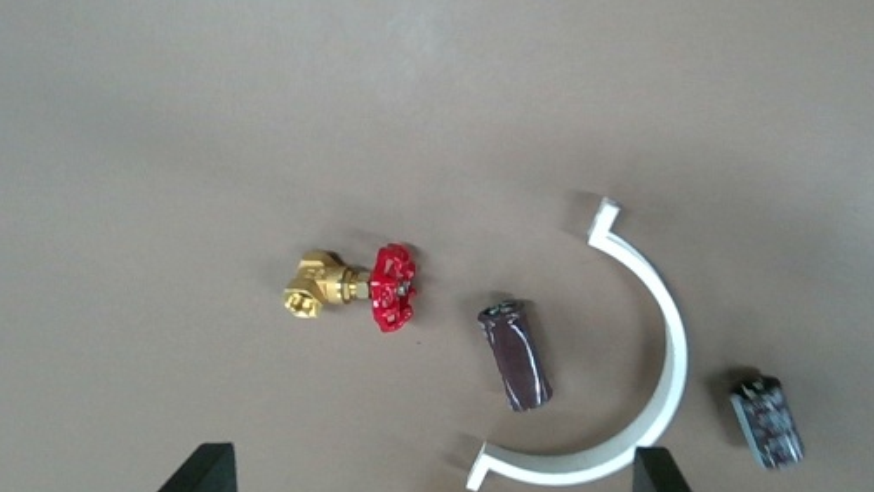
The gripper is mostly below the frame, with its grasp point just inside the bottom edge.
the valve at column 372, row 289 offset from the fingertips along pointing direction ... 216 mm
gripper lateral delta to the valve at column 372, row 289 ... left by 48 mm
